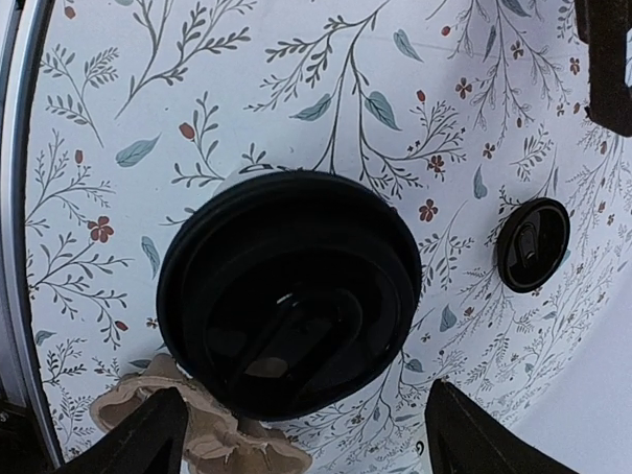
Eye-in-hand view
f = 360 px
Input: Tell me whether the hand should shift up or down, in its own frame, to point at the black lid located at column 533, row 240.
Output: down
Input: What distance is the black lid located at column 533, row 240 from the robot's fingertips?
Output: 0.289 m
